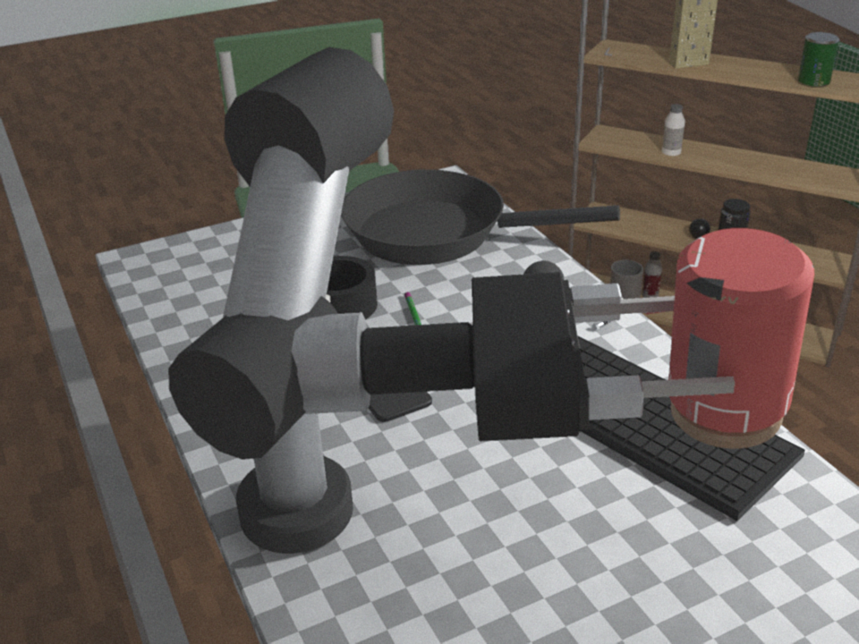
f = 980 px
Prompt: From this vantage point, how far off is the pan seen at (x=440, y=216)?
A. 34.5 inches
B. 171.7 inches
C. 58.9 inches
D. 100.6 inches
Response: C

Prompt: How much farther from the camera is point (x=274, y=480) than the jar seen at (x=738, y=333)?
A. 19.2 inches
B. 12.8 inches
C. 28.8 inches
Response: B

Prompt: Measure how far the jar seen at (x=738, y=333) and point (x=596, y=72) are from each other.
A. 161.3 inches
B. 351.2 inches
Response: A

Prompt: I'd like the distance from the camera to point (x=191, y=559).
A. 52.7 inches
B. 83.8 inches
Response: B

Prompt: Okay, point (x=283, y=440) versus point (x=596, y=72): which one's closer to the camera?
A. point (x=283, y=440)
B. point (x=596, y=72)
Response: A

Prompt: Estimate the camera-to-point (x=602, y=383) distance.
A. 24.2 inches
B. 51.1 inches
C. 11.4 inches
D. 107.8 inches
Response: A

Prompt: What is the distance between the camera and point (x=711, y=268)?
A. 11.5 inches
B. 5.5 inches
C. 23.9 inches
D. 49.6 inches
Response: C

